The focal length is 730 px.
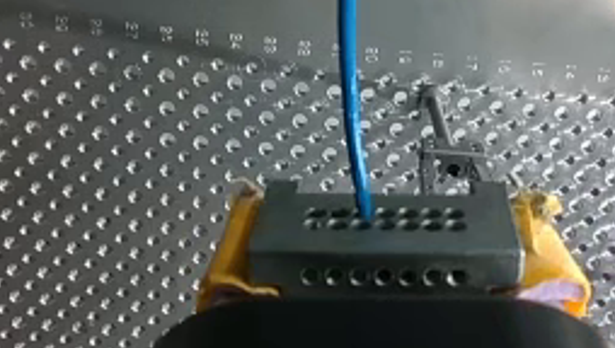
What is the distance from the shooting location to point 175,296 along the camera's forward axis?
52.2 centimetres

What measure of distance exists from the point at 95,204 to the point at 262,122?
0.413 ft

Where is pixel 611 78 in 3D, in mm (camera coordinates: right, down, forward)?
(190, -60, 442)

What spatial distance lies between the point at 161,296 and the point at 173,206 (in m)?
0.070

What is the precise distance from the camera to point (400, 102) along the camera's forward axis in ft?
1.536

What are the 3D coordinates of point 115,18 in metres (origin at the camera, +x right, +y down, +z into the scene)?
(-0.115, -0.094, 0.458)

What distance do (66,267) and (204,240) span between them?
97mm

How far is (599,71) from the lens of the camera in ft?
1.448

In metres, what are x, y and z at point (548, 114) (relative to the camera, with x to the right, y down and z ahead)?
(0.154, -0.038, 0.454)

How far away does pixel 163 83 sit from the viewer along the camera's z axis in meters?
0.469

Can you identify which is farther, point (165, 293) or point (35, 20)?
point (165, 293)

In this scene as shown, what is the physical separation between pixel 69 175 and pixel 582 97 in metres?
0.336

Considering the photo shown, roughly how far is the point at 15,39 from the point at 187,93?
0.346 ft

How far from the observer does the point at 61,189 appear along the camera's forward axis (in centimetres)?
50.1

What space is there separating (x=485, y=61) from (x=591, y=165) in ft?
0.338

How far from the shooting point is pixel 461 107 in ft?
1.507

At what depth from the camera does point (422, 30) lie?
0.442 meters

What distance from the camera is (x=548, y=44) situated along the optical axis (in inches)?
17.20

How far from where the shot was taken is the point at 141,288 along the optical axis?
0.522 metres

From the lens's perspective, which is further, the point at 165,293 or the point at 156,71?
the point at 165,293
